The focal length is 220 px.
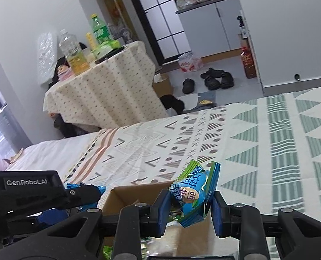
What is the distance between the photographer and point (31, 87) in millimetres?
1539

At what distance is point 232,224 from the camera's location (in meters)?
0.087

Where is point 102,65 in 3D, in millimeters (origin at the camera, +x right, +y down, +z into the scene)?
(-246, -267, 880)

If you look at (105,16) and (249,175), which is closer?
(249,175)

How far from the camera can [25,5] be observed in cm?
140.9

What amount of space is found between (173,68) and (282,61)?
1.748 meters

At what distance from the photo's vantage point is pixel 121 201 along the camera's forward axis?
0.370 m

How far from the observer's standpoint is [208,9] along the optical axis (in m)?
2.266

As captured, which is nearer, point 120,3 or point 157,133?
point 157,133

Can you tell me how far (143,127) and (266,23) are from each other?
1.139 m

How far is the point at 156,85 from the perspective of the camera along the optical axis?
2.119 m

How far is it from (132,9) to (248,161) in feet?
10.716

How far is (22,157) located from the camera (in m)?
1.127

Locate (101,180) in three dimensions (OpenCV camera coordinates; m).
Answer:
(-0.169, 0.139, 0.598)

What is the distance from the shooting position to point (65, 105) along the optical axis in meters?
0.929

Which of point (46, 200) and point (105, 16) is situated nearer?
point (46, 200)

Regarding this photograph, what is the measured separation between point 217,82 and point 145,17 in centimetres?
192.6

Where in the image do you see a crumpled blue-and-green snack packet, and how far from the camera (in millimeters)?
[195, 192], 119 millimeters
